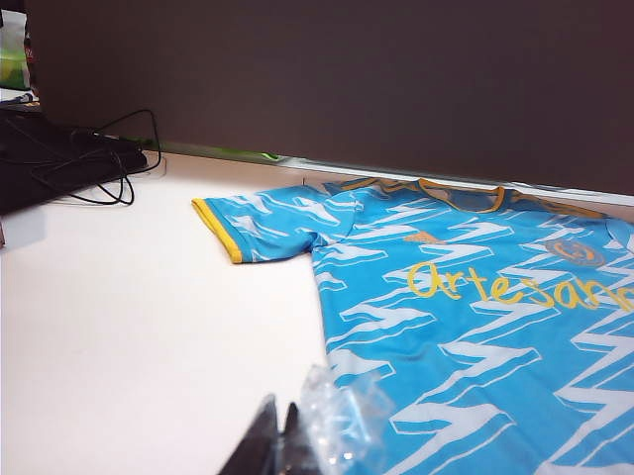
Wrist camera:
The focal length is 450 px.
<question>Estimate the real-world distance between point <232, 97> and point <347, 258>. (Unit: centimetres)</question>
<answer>In the real scene, point <232, 97> and point <347, 258> are separated by 36.4 cm, point to point.</answer>
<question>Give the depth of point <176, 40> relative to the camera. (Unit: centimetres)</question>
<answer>In this image, the depth of point <176, 40> is roughly 66.2 cm.</answer>
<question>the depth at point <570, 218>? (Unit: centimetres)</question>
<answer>The distance between the lens and point <570, 218> is 70.0 cm.</answer>
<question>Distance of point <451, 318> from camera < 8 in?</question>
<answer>no</answer>
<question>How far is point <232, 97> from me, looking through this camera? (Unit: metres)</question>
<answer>Point <232, 97> has a depth from the camera of 0.709 m.</answer>
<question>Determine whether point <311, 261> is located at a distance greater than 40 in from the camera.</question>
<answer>no</answer>
